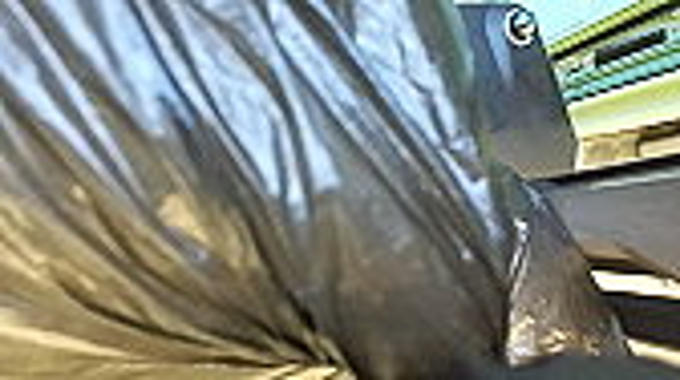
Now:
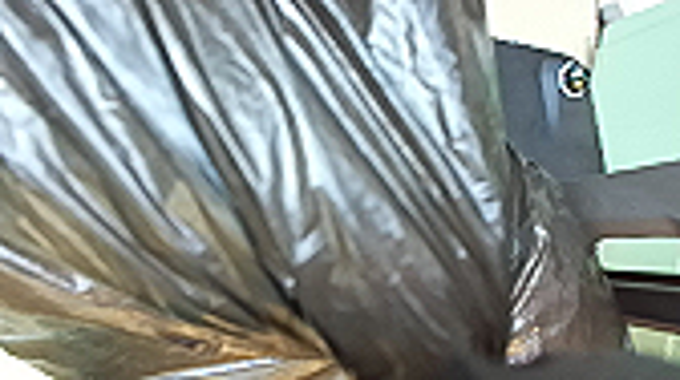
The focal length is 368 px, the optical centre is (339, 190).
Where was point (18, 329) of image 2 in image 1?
out of view
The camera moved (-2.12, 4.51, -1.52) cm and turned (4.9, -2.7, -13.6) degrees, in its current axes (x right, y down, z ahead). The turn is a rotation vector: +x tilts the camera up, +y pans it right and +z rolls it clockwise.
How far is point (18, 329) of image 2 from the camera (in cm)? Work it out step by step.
Same point in image 1: out of view, so can't triangulate
Depth by eye ≈ 13.8 cm
